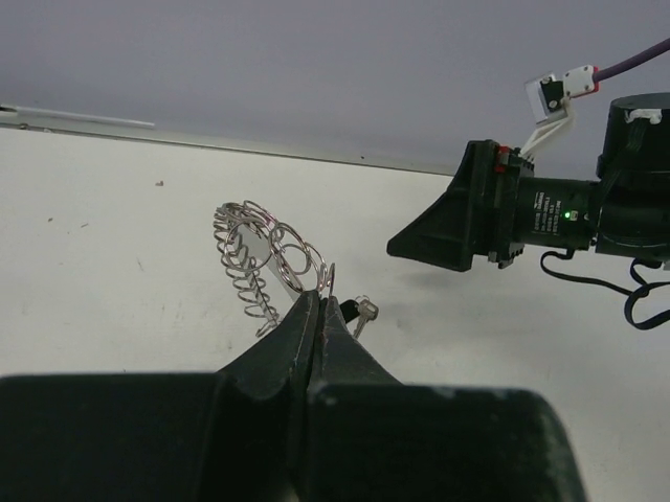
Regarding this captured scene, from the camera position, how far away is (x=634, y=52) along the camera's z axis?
1.813 feet

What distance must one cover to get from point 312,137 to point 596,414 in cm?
51.2

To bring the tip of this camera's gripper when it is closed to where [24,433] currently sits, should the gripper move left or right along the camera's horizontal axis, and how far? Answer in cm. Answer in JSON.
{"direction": "left", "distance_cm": 1.8}

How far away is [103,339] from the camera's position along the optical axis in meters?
0.382

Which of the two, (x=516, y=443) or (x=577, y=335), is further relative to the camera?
(x=577, y=335)

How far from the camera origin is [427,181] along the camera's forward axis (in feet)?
2.072

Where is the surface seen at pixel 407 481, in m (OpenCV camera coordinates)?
(0.005, 0.016, 0.029)

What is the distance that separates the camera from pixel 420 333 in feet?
1.545

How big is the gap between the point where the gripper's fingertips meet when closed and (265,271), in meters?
0.326

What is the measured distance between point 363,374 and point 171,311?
0.377m

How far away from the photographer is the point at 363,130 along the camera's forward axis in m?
0.617

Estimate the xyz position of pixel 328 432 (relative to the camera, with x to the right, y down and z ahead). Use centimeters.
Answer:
(0.0, 1.3, 3.1)

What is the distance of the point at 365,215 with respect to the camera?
0.557 m

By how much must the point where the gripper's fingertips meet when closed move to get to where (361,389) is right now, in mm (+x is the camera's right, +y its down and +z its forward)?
(7, -6, -116)

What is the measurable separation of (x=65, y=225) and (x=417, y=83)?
46.7cm

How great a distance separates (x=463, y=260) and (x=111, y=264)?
35.0cm

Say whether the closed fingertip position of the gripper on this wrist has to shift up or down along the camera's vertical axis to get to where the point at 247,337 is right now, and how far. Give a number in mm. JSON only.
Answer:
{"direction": "down", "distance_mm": 66}

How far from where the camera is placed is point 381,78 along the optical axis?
0.548 metres

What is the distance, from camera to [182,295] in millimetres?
427

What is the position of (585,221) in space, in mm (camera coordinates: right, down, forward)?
(185, -25, 298)

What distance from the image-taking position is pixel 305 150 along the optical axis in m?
0.616

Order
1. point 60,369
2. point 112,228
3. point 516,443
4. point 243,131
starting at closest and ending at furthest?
point 516,443 → point 60,369 → point 112,228 → point 243,131

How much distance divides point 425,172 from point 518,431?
0.654 metres

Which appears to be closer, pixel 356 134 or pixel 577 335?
pixel 577 335

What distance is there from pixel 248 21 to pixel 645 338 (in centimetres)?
65.1

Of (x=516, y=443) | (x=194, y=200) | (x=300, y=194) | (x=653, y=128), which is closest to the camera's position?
(x=516, y=443)
